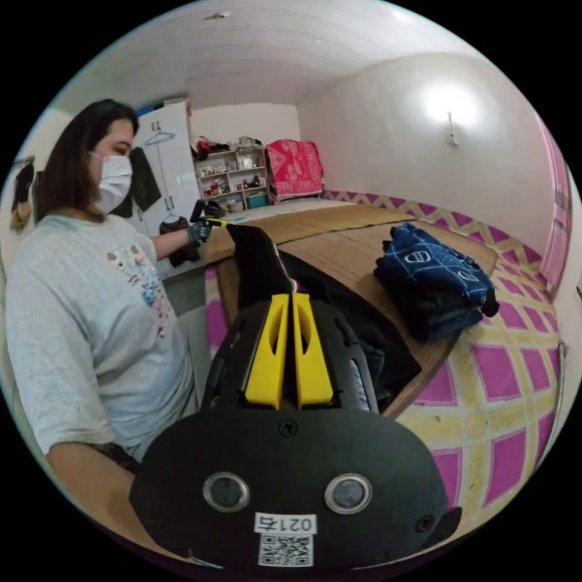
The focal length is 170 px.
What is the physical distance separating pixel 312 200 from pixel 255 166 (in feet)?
4.248

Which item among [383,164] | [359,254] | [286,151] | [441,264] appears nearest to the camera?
[441,264]

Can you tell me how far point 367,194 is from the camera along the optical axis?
216.1 cm

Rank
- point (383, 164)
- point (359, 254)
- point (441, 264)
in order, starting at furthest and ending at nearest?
1. point (383, 164)
2. point (359, 254)
3. point (441, 264)

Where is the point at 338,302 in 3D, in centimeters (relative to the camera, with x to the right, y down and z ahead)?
(14.4, 2.2, 52.8)

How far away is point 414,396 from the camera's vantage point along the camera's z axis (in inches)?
10.88

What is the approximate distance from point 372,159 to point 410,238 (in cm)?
224.0

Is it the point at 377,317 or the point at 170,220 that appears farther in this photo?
the point at 170,220

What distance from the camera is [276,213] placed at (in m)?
2.053

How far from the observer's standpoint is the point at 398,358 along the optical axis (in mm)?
332

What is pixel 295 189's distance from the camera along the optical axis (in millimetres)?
2791

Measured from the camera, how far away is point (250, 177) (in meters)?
2.758

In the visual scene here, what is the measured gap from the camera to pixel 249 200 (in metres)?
2.895

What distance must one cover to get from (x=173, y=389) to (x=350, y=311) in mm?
588

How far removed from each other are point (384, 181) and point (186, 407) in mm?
2846

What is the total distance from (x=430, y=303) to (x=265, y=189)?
3402mm

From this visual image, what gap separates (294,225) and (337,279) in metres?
0.899

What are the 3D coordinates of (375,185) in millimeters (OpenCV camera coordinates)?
(1180, -1572, 1976)

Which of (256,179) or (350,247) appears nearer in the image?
(350,247)

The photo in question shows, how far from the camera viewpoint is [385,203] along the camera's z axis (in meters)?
1.946

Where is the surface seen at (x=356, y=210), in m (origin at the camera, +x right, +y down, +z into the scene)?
(0.764, -1.031, 1.835)

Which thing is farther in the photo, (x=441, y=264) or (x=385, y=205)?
(x=385, y=205)

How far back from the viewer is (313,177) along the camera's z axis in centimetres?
278.0
